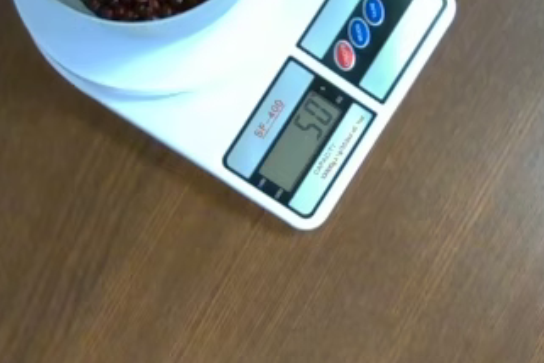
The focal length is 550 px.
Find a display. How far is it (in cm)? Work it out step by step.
Position in the image: (312, 122)
Edge pixels: (273, 183), (327, 101)
Size in pixels = sqrt((327 - 273)^2 + (183 - 101)^2) = 98 px
Actual size ≈ 5.2 cm
Depth = focal length * actual size / size in pixels = 550 * 5.2 / 98 = 29.2 cm
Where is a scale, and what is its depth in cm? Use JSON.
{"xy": [266, 94], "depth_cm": 28.8}
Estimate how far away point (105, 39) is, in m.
0.270
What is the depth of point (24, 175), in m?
0.312
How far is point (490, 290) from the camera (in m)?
0.303
